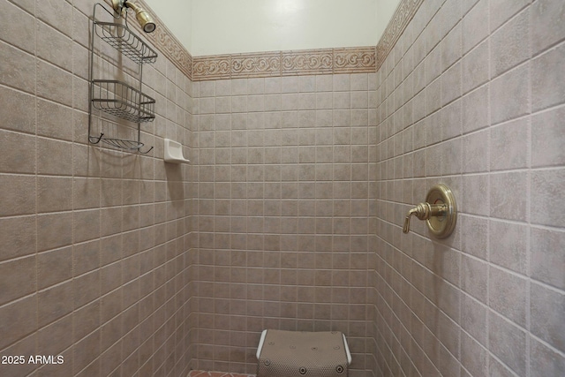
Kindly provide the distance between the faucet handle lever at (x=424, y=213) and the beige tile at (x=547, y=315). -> approximately 32.2 centimetres
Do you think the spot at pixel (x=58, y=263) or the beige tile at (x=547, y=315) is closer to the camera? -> the beige tile at (x=547, y=315)
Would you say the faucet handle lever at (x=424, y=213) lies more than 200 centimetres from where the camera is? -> no
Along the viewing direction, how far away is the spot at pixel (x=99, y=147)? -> approximately 89.4 centimetres
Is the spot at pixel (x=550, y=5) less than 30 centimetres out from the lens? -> no
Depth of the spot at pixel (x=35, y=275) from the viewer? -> approximately 70.9 centimetres
